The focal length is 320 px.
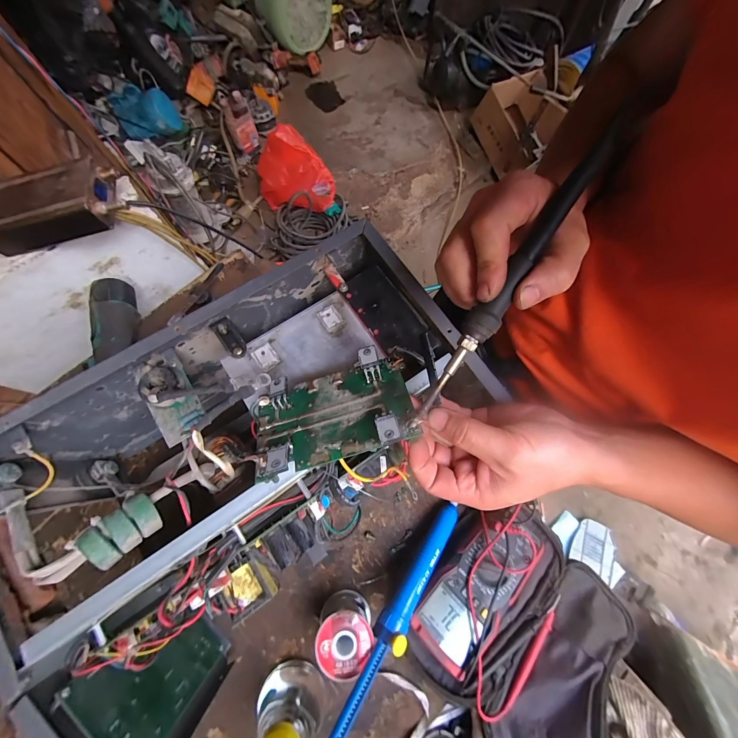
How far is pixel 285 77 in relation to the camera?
5.528 feet

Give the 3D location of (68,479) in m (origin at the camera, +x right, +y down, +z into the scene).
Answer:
(-0.348, 0.128, 0.369)

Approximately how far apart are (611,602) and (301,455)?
49.3 centimetres

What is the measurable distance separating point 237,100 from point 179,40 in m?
0.443

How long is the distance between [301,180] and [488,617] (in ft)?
4.942

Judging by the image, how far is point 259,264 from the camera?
0.540m

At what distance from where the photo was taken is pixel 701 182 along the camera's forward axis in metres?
0.201

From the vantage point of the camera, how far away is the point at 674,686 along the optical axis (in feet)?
3.088

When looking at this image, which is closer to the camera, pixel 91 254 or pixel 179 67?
pixel 91 254

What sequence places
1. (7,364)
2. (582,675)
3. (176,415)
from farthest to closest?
(7,364) > (582,675) > (176,415)

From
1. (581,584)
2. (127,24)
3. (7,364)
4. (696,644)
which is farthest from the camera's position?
(127,24)

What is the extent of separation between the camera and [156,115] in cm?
126.2

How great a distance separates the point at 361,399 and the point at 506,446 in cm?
11.2

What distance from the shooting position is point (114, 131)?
126.7cm

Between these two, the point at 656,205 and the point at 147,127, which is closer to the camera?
the point at 656,205

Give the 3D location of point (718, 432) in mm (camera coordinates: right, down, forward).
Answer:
(234, 43, 214)

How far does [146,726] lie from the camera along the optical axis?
0.255 metres

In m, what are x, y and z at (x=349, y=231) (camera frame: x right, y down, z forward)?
(-0.020, -0.141, 0.326)

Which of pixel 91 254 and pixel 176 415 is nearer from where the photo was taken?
pixel 176 415

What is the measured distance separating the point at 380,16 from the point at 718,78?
95.80 inches

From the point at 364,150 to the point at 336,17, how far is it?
859 millimetres

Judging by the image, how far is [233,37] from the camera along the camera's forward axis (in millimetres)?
1628

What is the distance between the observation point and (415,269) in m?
1.528
